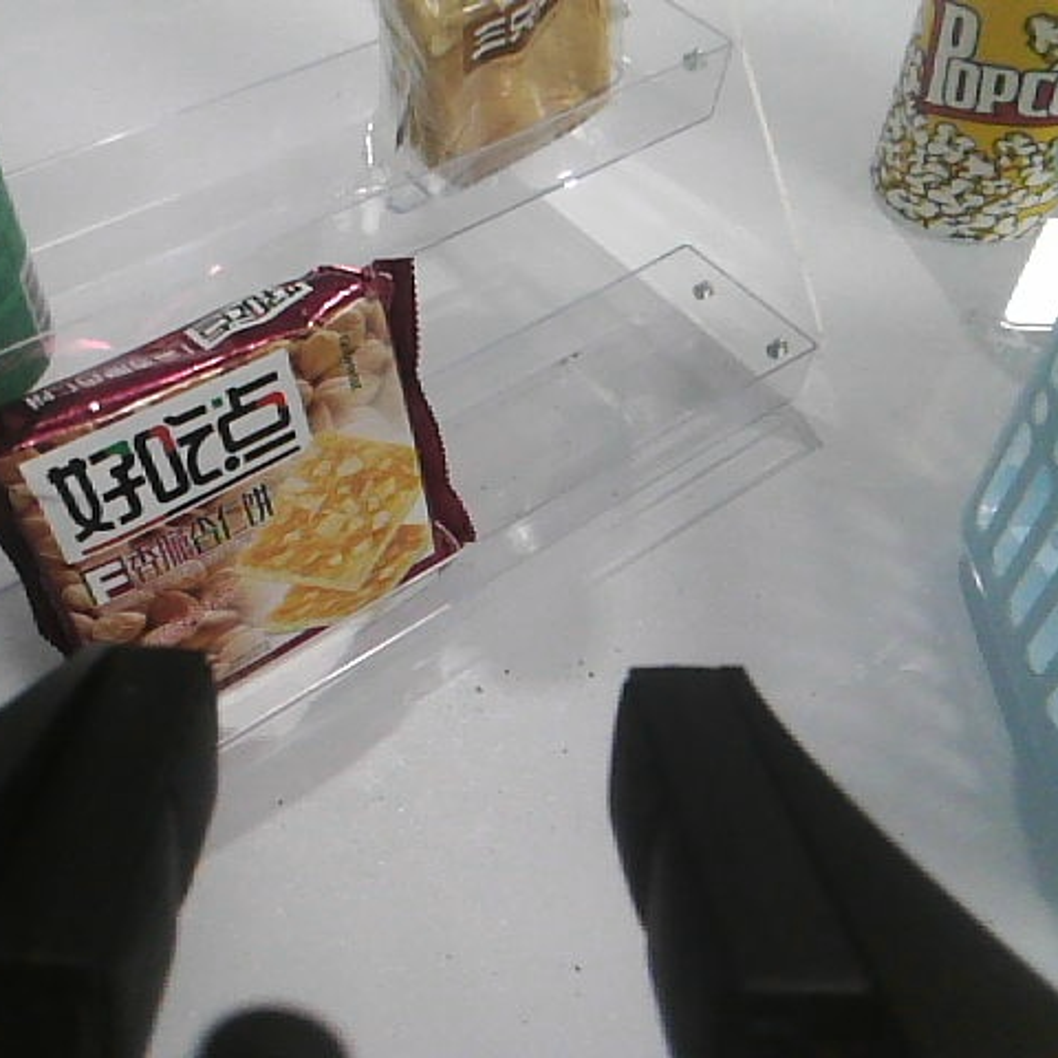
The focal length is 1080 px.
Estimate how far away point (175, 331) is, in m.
0.32
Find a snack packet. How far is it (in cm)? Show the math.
Pixel: (223, 490)
Opposite edges: (25, 585), (425, 406)
Size in pixels = √((425 - 25)² + (585 - 406)²) = 438 px
True size ≈ 13.5 cm
Distance = focal length × true size / size in pixels = 1080 × 13.5 / 438 = 33.3 cm
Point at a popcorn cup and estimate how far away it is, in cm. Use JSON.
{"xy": [997, 71], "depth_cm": 46.4}
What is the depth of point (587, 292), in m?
0.51
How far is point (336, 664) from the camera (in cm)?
38.6
